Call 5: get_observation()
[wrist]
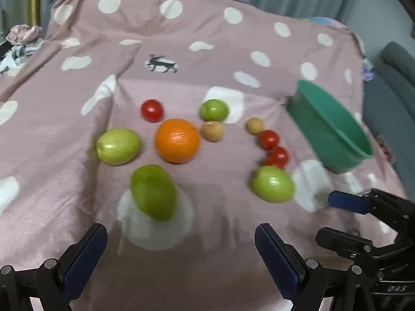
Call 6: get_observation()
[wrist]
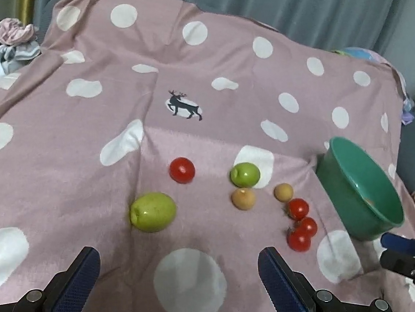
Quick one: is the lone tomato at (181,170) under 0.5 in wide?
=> no
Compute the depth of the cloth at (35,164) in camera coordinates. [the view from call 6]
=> about 8.8 in
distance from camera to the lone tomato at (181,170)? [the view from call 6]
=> about 10.1 in
